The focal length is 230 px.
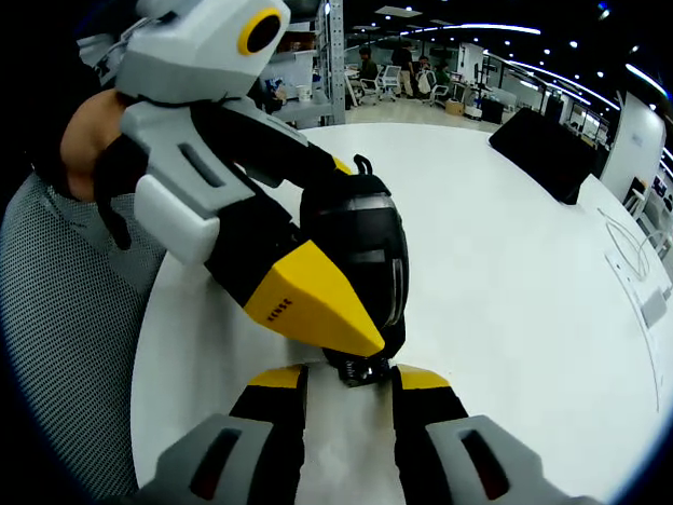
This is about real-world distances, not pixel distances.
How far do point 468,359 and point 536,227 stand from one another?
20.2 cm

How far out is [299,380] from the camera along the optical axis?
8.8 cm

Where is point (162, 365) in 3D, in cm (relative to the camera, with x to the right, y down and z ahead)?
(-13.2, 8.3, 11.9)

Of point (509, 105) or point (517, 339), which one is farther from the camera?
point (509, 105)

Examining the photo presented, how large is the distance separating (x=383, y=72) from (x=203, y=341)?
16.126ft

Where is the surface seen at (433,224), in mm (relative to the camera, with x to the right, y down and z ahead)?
(91, -26, 201)

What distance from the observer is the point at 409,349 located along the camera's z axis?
0.126m

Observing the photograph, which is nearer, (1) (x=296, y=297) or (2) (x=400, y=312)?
(1) (x=296, y=297)

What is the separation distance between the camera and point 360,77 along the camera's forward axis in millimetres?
3423

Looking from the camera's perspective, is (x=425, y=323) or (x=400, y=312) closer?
(x=400, y=312)

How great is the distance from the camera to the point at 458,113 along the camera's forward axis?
3.432 metres

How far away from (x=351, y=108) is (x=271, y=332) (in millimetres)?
4247

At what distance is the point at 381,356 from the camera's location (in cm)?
10.9

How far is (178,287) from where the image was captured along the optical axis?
16.9 cm

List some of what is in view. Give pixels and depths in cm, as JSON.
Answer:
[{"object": "case", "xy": [367, 248], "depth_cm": 8.2}]

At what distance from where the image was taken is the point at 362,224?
3.31 inches

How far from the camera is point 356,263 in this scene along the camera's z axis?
0.082m

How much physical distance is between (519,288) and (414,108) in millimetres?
4582
